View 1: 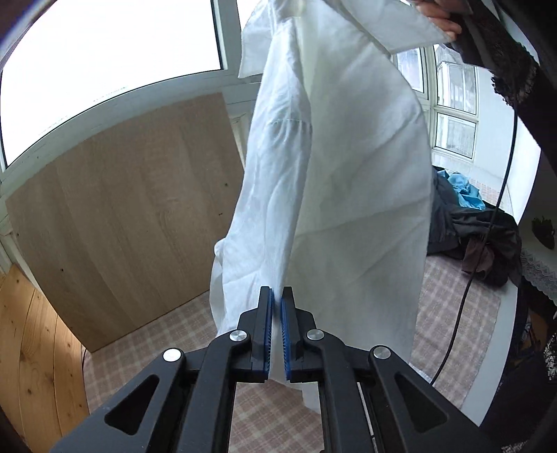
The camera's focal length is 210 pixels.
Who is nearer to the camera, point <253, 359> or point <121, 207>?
Point <253, 359>.
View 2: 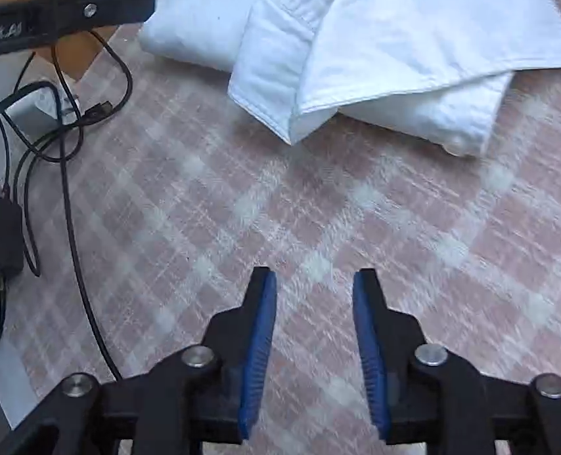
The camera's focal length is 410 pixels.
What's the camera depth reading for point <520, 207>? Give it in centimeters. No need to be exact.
20 cm.
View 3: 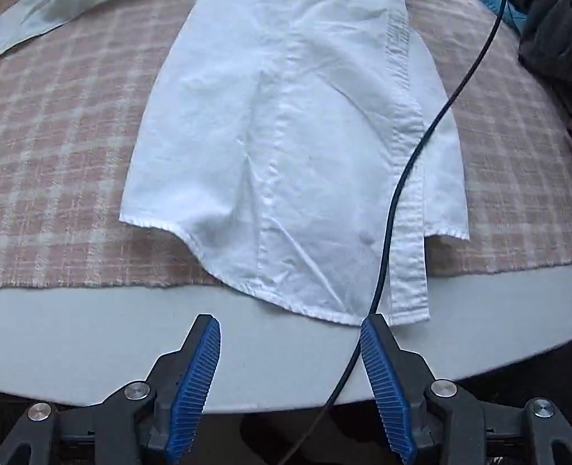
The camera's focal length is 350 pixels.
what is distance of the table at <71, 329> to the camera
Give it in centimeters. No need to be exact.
20 cm.
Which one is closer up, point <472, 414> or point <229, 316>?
Point <472, 414>.
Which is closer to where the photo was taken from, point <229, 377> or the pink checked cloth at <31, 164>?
Point <229, 377>.
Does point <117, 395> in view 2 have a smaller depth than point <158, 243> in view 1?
Yes.
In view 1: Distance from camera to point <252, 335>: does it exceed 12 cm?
No.
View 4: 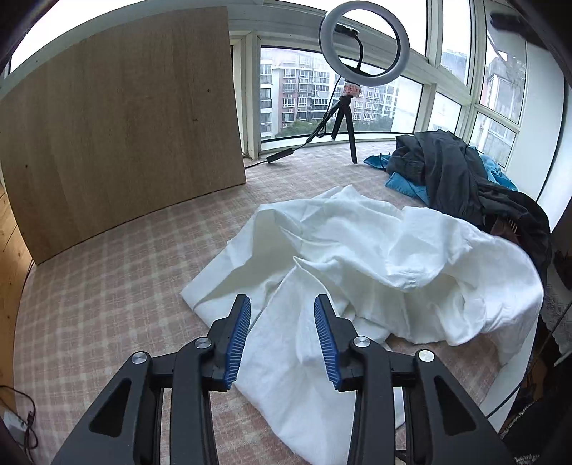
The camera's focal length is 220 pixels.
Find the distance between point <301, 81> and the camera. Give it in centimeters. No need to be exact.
52 cm.
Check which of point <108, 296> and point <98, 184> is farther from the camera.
Point <98, 184>.
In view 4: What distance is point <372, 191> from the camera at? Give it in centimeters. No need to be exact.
44 cm.
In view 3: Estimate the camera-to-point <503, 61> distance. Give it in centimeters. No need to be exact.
34 cm.
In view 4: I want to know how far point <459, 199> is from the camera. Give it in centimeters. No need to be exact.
33 cm.
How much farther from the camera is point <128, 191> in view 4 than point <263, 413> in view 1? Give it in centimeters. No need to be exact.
11 cm.
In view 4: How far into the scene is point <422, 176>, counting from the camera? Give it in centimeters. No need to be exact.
40 cm.
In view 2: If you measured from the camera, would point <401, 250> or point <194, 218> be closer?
Point <401, 250>.
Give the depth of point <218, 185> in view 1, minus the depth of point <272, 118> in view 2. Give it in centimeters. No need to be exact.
19 cm.
